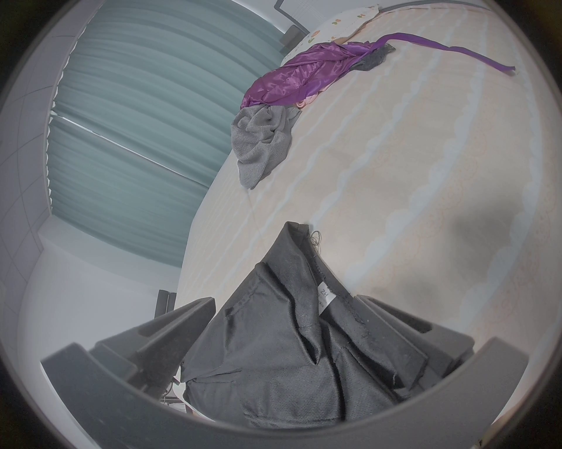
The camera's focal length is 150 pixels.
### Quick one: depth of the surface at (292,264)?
6.0 inches.

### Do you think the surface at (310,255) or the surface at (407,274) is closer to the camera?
The surface at (407,274).

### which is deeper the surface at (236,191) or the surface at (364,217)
The surface at (236,191).

